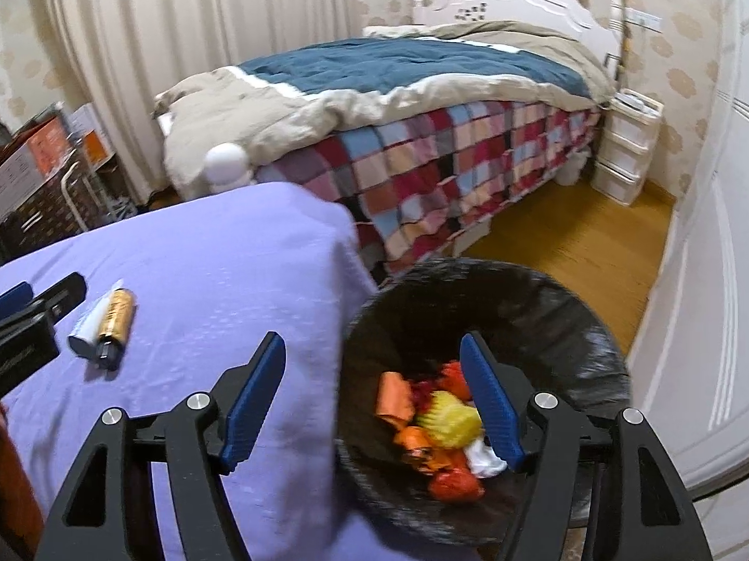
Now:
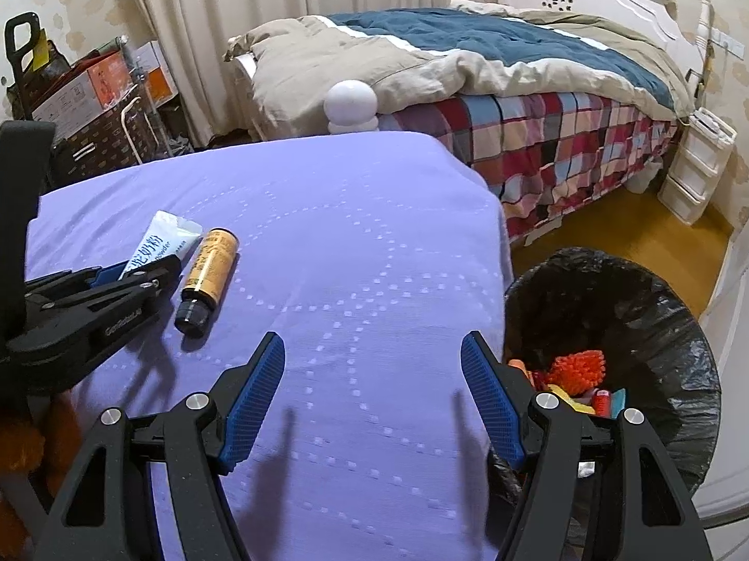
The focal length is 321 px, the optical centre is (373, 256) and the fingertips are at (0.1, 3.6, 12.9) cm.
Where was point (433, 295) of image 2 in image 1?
[247, 324]
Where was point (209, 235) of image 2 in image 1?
[114, 294]
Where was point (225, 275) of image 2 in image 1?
[128, 322]
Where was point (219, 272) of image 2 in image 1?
[123, 321]
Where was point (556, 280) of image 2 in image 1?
[419, 293]
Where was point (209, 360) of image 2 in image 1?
[119, 386]
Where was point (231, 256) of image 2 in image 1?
[131, 308]
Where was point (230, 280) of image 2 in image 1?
[131, 326]
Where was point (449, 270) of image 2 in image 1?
[263, 303]
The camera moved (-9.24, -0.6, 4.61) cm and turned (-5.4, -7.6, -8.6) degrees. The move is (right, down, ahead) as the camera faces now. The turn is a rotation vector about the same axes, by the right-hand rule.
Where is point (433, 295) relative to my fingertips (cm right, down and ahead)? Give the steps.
In image 1: (247, 324)
Lens distortion: too large to triangulate
Depth: about 16.8 cm
Right of the camera = (x - centre x) * depth / focal length = (433 - 373) * 16.8 / 321 = 3.1 cm
Down from the camera = (y - centre y) * depth / focal length = (295 - 256) * 16.8 / 321 = 2.0 cm
Offset = (right, down, depth) - fingertips = (3.1, 2.0, 16.8) - (0.1, 3.6, 12.9) = (3.0, -1.6, 3.9) cm
Between the fingers? no
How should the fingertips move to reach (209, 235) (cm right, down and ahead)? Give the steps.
In image 1: (114, 294)
Lens distortion: too large to triangulate
Depth: about 19.2 cm
Right of the camera: about -10.9 cm
Down from the camera: about -1.4 cm
Offset = (right, down, depth) - fingertips = (-10.9, -1.4, 19.2) - (0.1, 3.6, 12.9) = (-11.0, -5.0, 6.3) cm
Between the fingers? no
